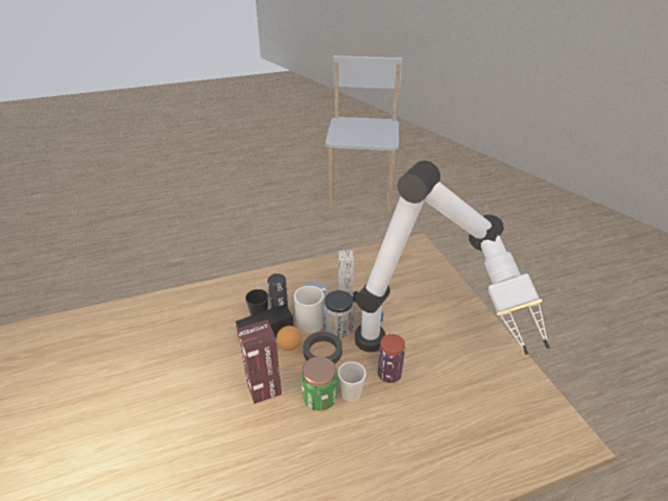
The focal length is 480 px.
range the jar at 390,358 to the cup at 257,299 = 0.5 m
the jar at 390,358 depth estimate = 1.2 m
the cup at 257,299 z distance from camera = 1.4 m
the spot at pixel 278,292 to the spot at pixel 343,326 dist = 0.2 m
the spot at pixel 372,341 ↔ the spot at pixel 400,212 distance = 0.4 m
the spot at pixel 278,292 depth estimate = 1.4 m
